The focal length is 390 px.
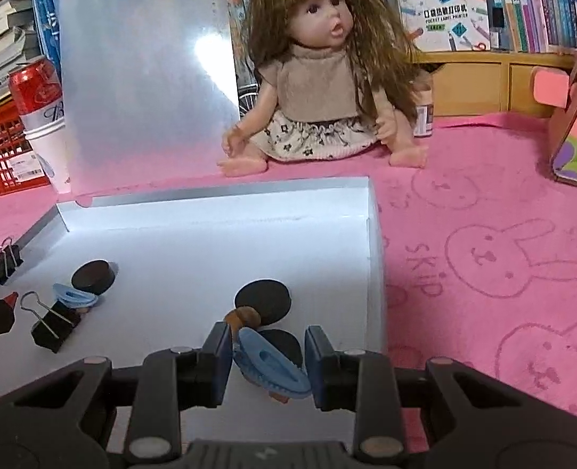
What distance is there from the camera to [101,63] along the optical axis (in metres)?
0.42

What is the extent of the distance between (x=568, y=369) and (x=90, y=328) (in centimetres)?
29.5

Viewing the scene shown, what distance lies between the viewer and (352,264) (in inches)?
10.26

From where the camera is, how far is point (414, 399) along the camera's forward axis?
86 millimetres

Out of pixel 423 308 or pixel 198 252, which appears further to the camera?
pixel 198 252

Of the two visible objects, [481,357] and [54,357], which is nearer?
[481,357]

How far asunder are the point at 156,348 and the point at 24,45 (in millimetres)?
470

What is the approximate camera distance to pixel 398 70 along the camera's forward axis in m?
0.38

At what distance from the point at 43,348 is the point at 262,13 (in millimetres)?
351

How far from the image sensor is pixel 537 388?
0.529 ft

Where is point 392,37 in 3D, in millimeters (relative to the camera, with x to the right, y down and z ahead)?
(112, -208, 373)

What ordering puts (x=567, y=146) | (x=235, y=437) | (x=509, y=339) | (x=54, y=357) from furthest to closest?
(x=567, y=146)
(x=54, y=357)
(x=509, y=339)
(x=235, y=437)

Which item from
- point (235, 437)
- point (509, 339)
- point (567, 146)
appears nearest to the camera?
point (235, 437)

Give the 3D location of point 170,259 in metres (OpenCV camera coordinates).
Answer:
(-0.090, 0.019, 0.295)

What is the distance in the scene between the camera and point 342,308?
0.23 m

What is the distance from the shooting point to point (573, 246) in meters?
0.24

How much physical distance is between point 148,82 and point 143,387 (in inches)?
17.18

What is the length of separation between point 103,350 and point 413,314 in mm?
191

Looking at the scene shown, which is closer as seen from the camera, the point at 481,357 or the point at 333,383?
the point at 333,383

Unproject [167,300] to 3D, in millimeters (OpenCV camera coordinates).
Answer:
(-81, 44, 256)

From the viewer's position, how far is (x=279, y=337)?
0.679 feet

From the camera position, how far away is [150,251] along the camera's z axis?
306mm

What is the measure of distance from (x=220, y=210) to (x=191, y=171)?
0.14m
